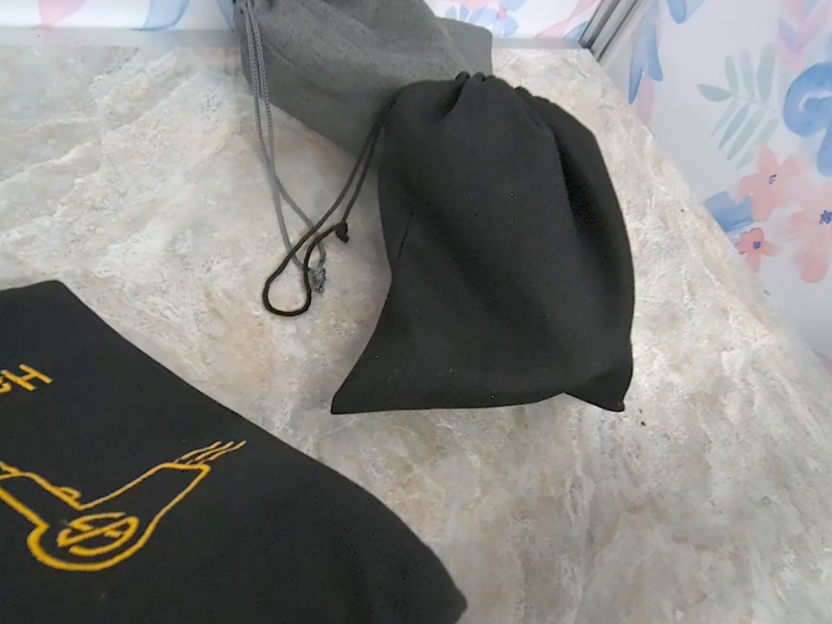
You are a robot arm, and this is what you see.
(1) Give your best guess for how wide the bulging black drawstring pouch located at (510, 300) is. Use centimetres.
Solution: Around 13.7 cm
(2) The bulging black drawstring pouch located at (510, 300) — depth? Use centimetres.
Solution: Around 28.7 cm
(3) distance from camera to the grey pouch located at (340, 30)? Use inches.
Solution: Around 13.8 in
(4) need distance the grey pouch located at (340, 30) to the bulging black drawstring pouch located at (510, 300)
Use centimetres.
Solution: Around 21.1 cm
